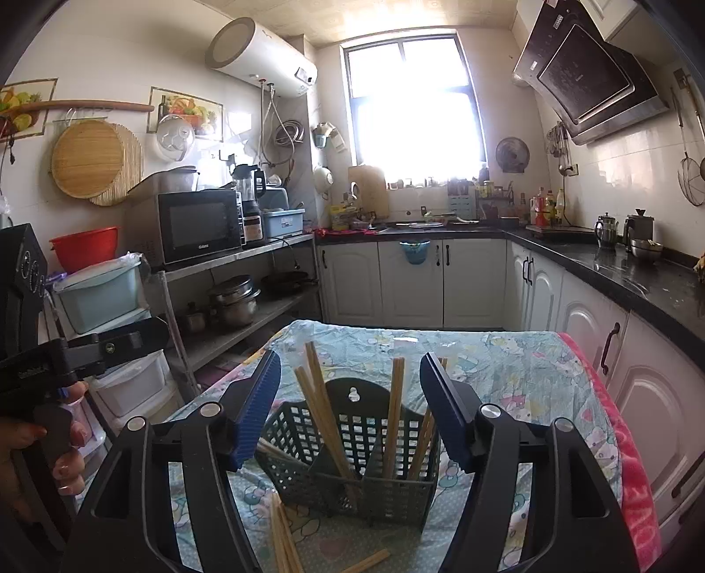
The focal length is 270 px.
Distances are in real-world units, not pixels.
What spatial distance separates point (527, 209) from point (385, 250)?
3.864 feet

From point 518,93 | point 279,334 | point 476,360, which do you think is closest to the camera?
point 476,360

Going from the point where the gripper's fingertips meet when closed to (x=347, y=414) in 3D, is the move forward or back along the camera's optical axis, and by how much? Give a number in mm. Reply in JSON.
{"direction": "forward", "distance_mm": 132}

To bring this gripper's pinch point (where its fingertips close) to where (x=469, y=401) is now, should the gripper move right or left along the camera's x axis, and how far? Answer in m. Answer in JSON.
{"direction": "right", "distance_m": 0.039}

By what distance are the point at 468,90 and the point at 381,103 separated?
2.634ft

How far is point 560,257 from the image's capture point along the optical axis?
2.164 ft

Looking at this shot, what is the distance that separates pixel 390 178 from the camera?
214.6 cm

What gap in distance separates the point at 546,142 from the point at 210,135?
2420mm

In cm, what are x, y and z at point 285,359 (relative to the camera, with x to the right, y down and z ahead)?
(-15.4, 16.5, 61.1)

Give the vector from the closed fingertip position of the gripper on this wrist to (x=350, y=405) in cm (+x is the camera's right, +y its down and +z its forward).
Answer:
(-0.2, 8.0, 12.8)

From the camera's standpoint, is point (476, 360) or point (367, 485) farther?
point (476, 360)

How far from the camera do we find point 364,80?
1.979 meters

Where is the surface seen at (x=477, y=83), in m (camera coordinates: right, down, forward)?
(1.075, -1.738, 1.598)

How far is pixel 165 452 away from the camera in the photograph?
5.7 cm

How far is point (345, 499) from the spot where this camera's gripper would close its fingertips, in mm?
204

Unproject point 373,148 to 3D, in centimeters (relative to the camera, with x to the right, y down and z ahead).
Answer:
(20.3, -123.2, 212.7)

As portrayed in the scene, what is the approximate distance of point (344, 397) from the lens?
0.256m

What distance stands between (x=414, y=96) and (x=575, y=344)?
2.311m

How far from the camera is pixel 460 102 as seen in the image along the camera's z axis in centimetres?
176.2

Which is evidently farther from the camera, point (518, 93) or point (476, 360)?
point (518, 93)

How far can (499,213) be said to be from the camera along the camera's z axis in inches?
69.10

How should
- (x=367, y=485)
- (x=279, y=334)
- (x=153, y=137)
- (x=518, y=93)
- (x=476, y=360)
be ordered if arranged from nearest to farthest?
1. (x=367, y=485)
2. (x=476, y=360)
3. (x=279, y=334)
4. (x=153, y=137)
5. (x=518, y=93)

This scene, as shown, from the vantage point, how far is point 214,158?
1.362 metres

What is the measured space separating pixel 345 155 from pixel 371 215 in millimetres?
598

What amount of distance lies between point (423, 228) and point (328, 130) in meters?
1.180

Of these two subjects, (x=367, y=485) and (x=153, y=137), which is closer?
(x=367, y=485)

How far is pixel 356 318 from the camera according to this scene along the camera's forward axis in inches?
75.26
